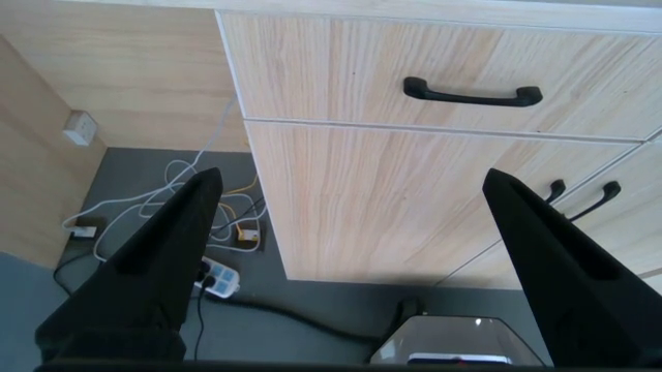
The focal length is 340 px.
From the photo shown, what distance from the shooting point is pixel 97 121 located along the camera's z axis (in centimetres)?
104.4

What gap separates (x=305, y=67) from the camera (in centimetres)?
29.8

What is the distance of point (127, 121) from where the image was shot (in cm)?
104.1

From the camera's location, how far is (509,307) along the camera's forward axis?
971 mm

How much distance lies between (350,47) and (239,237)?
0.85 meters

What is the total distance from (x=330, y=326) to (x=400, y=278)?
0.23m

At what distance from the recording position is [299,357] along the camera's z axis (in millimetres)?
906

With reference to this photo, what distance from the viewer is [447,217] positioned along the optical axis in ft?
1.85

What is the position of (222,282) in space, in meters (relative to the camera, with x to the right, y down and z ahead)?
(-0.300, 0.257, 0.954)

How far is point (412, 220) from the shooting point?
22.77 inches

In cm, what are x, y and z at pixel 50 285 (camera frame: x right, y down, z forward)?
(-77.3, 26.4, 94.3)

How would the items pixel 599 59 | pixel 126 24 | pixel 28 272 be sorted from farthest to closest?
1. pixel 28 272
2. pixel 126 24
3. pixel 599 59

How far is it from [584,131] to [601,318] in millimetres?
371

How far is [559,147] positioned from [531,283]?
36.1 centimetres

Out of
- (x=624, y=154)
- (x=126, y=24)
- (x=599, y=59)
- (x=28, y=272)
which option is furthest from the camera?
(x=28, y=272)

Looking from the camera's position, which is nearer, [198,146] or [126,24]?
[126,24]

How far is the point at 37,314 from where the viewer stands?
0.91 metres

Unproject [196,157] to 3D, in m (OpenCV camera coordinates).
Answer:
(-0.449, -0.109, 1.144)

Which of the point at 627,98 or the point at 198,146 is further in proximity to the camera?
the point at 198,146

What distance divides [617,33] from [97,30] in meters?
0.94

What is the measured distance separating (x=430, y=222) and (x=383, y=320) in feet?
1.58

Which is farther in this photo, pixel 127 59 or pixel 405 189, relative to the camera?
pixel 127 59

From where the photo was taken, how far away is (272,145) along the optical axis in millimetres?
395
